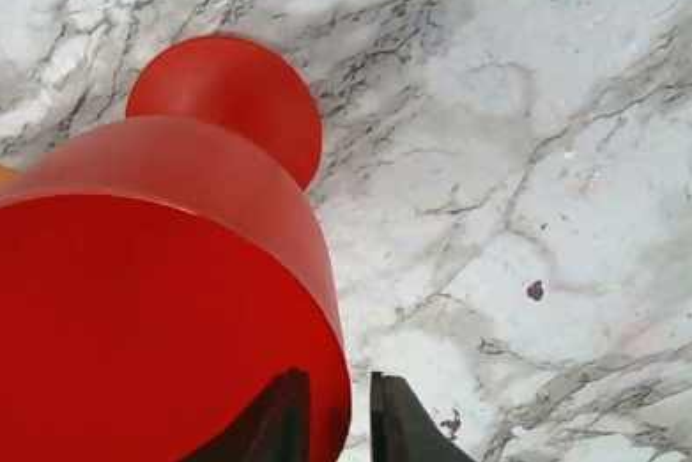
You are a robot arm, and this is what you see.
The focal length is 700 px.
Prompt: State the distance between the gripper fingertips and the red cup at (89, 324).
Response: 2.1 inches in a straight line.

